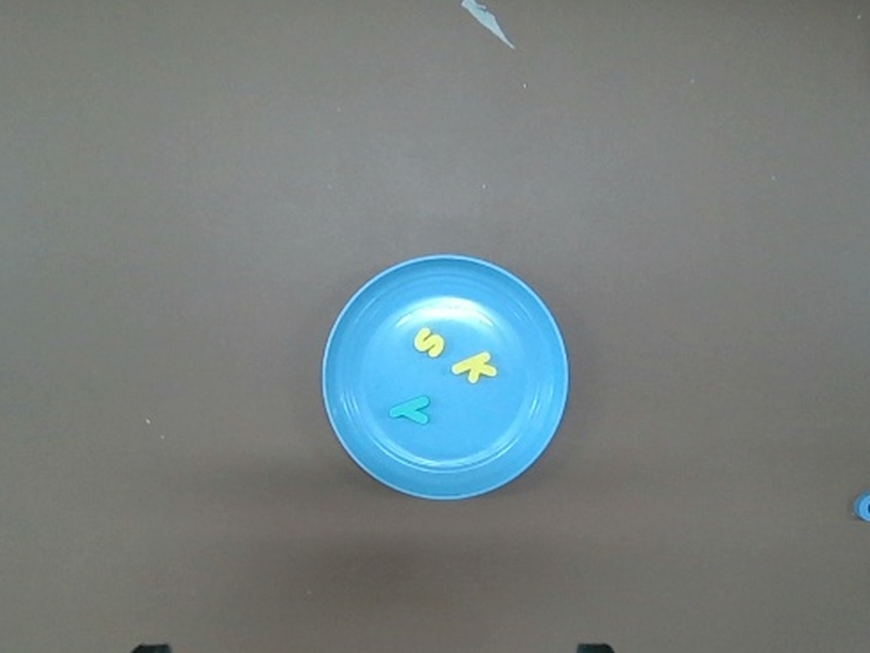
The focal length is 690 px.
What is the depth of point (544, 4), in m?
0.540
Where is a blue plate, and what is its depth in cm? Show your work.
Position in the image: (380, 447)
Edge pixels: (322, 377), (569, 377)
Apparent span = 569 - 322 = 247 px
True span ≈ 19.9 cm
Distance = focal length * true span / apparent span = 690 * 19.9 / 247 = 55.6 cm
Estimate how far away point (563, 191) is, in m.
0.558
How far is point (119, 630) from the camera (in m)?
0.605
